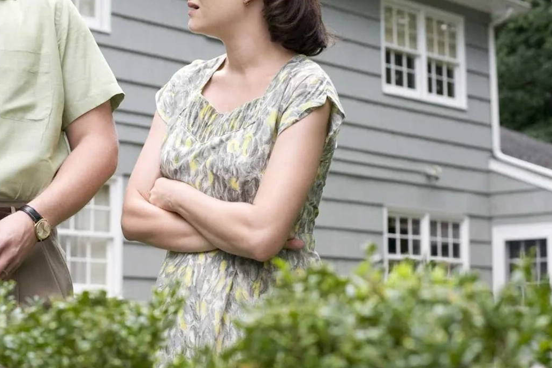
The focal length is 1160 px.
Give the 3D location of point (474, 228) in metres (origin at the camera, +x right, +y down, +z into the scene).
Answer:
(2.57, 0.58, 15.23)

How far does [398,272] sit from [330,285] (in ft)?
0.31

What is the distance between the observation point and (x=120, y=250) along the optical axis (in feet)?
34.1

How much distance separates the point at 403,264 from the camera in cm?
162

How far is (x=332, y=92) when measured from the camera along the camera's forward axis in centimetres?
290

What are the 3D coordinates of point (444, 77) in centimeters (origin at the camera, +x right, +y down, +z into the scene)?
(216, -137, 1506)

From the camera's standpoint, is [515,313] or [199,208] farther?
[199,208]

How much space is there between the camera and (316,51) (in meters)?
3.22

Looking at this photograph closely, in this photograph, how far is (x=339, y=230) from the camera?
43.1 ft

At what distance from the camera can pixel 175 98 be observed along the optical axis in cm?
323

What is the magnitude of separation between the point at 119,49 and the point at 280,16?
779 cm

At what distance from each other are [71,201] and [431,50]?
12.3 m

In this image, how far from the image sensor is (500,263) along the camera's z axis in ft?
50.4

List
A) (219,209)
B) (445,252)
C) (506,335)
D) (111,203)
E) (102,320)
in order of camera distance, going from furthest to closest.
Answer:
(445,252) → (111,203) → (219,209) → (102,320) → (506,335)

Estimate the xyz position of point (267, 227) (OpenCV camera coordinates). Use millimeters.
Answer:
(-19, 102, 2734)

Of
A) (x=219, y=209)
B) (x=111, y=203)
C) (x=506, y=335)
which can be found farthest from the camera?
(x=111, y=203)

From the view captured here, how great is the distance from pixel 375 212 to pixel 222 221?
11.0 meters

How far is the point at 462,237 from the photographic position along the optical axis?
15.1 meters

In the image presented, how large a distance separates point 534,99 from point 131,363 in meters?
22.4

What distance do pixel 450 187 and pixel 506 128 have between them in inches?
358

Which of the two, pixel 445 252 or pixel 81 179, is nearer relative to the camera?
pixel 81 179

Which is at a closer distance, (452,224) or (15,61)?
(15,61)

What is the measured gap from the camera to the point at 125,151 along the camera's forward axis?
35.1 ft
